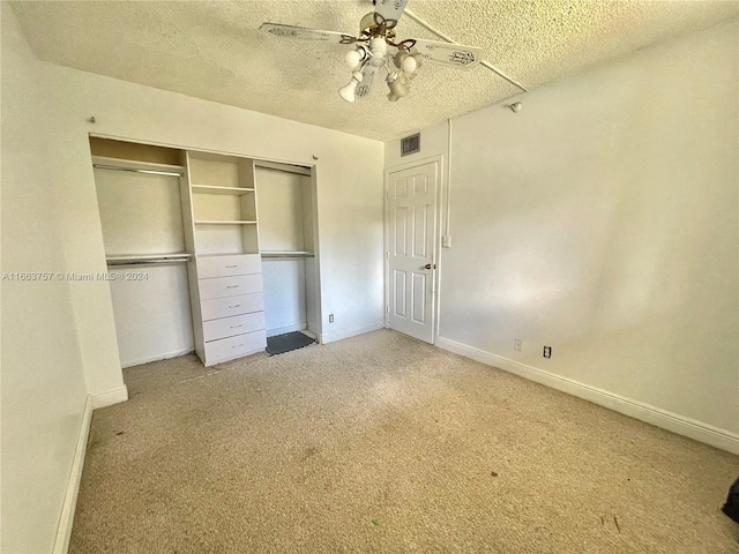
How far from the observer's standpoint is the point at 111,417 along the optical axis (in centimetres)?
209

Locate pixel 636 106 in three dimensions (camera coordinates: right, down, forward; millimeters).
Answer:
(1720, -1096, 1871)

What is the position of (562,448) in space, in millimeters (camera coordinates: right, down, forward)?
(1156, 1025, 1738)

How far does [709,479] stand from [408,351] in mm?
2166

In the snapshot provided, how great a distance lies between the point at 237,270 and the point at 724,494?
3.58 metres

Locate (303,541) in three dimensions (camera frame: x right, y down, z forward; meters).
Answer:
(-0.28, 1.12, 1.23)

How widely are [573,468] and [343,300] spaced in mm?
2572

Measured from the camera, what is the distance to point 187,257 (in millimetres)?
2883

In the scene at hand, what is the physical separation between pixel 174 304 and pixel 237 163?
5.33ft

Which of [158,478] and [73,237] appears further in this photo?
[73,237]

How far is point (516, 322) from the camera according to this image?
8.52 feet

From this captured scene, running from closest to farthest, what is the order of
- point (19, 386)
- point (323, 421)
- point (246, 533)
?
point (19, 386) < point (246, 533) < point (323, 421)

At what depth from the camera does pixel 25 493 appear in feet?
3.23

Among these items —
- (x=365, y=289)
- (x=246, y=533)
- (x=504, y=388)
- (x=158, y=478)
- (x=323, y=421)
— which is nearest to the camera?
(x=246, y=533)

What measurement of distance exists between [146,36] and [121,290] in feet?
6.99

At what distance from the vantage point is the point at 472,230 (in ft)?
9.31

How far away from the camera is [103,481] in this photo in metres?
1.53

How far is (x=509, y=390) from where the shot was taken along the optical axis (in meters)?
2.38

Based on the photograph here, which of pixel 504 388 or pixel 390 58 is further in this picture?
pixel 504 388

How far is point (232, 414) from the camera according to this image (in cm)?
210

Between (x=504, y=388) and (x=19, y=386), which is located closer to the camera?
(x=19, y=386)

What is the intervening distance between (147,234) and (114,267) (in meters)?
0.40

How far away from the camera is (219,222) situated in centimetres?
275
